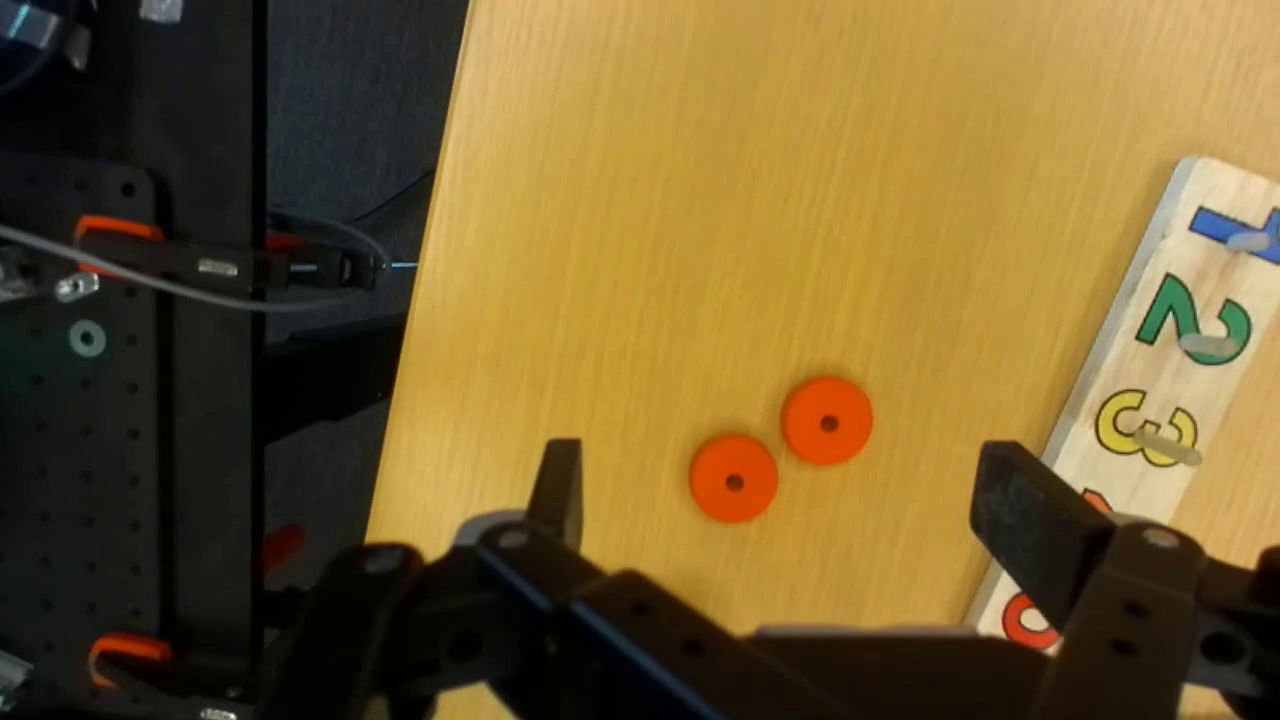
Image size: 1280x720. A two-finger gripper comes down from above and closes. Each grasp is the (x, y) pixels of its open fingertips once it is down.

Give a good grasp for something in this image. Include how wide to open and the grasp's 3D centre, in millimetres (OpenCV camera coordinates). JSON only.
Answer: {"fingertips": [[718, 403], [739, 543]], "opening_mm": 63, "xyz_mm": [37, 47, 313]}

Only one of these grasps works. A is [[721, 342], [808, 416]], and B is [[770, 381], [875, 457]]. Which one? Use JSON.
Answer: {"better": "B", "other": "finger_hits_object"}

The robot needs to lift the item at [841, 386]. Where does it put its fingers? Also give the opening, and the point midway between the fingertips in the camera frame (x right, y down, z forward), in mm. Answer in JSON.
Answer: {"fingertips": [[748, 359], [897, 477]], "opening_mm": 81, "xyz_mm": [76, 23, 308]}

